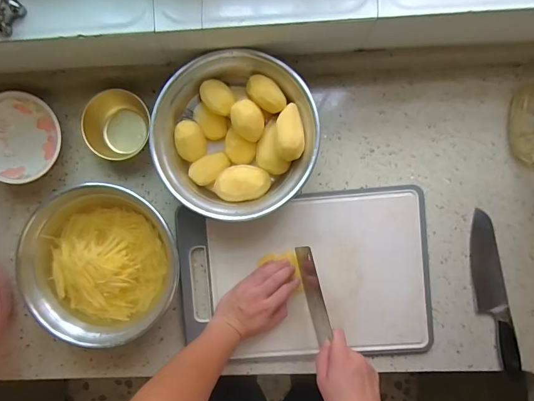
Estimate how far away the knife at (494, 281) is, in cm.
59.7
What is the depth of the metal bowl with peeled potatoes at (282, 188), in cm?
57.8
